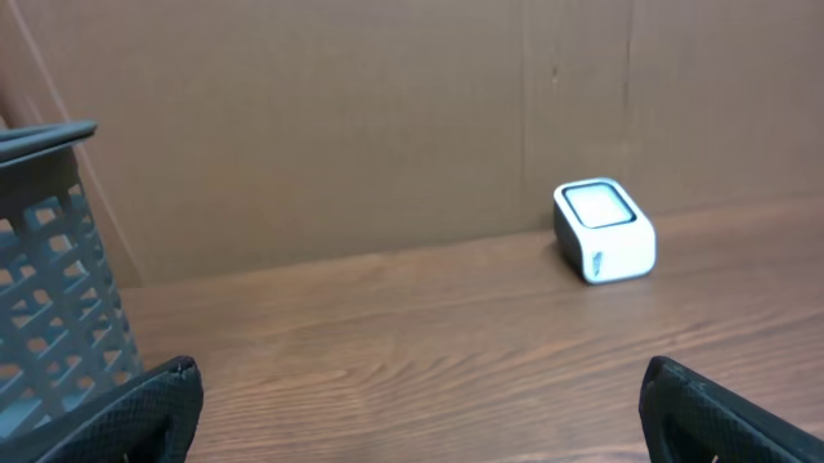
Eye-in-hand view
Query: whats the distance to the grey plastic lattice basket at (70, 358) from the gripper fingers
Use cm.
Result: About 29.8 centimetres straight-line.
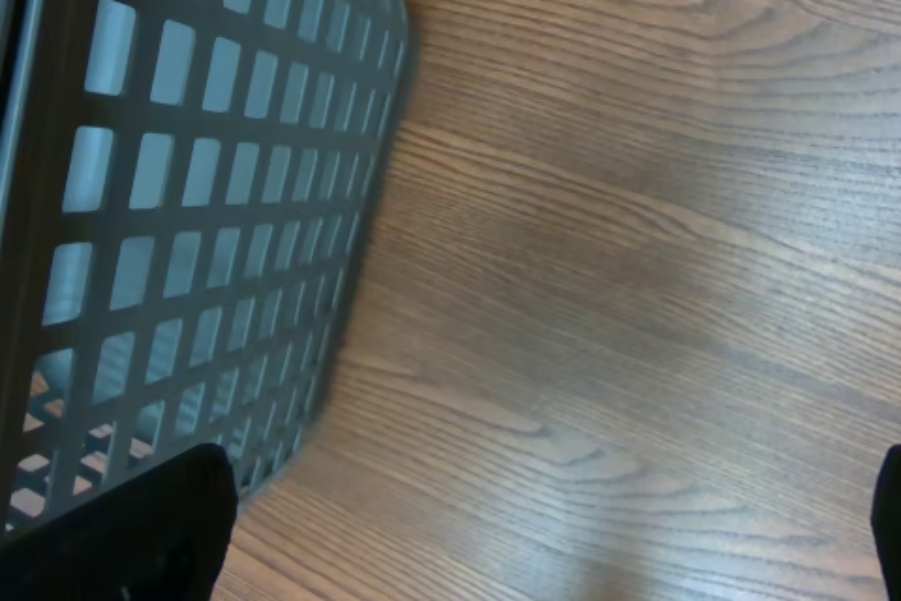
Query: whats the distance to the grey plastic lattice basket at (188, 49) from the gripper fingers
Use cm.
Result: About 18.6 centimetres straight-line.
